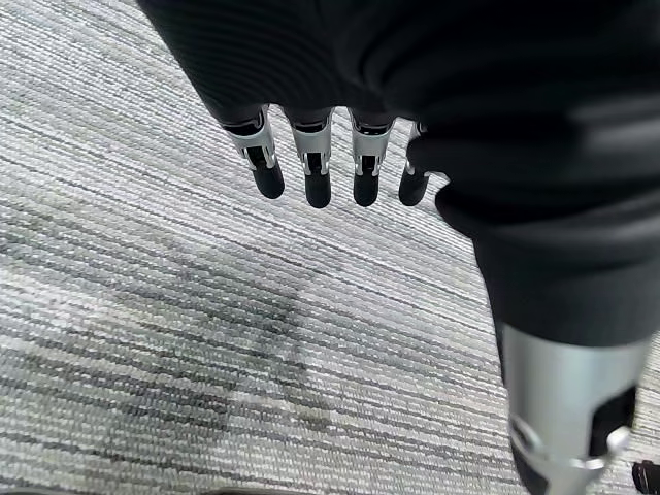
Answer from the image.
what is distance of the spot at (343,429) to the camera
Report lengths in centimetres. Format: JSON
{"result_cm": 22.9}
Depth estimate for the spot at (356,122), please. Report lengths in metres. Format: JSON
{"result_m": 0.140}
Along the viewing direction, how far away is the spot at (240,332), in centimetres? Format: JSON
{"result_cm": 22.5}
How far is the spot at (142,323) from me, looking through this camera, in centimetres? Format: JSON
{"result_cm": 20.3}
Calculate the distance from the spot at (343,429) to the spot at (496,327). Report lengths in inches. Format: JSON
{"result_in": 7.6}
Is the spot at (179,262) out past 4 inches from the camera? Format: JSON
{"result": true}
